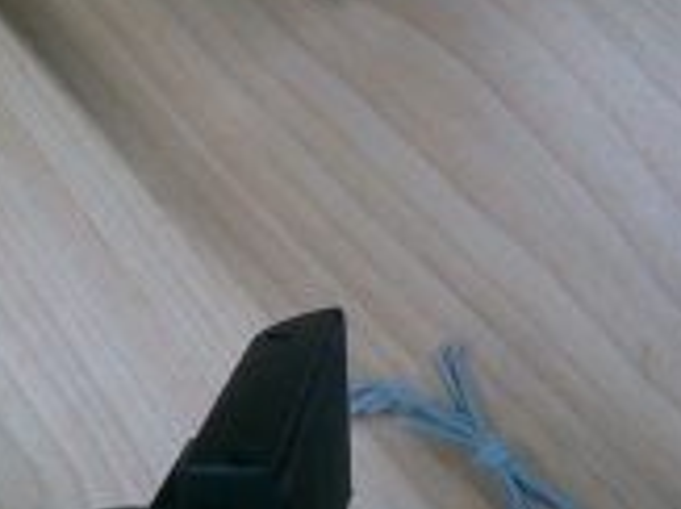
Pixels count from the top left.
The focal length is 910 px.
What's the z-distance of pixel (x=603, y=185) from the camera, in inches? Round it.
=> 7 inches
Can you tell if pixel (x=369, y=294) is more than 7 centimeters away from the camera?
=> Yes
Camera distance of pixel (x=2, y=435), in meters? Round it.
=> 0.18 meters
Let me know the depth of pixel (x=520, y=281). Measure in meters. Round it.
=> 0.17 meters
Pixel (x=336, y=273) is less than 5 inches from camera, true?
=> No
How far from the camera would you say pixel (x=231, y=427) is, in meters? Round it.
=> 0.08 meters
